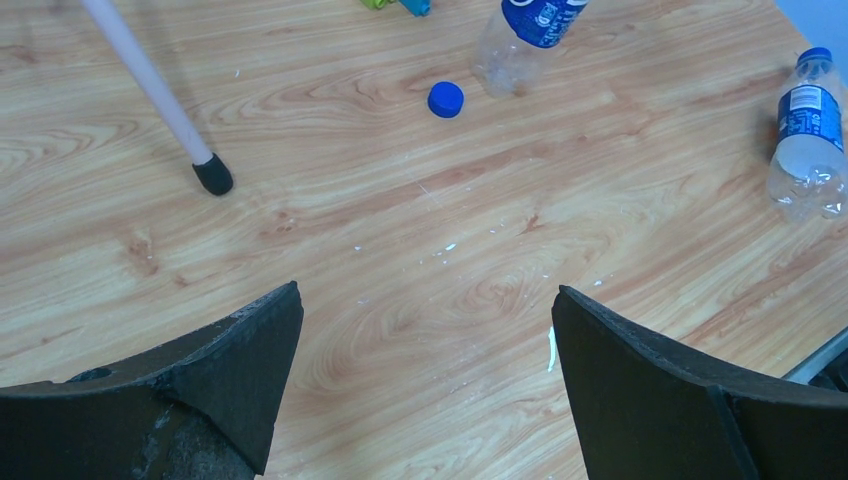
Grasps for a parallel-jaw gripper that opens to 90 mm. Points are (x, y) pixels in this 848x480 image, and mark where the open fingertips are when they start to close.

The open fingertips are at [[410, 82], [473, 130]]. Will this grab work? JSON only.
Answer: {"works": true}

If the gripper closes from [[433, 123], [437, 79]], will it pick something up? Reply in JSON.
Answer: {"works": true}

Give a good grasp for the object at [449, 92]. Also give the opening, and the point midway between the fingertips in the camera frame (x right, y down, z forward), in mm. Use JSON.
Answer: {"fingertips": [[438, 75], [441, 130]], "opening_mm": 59, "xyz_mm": [7, -123, 374]}

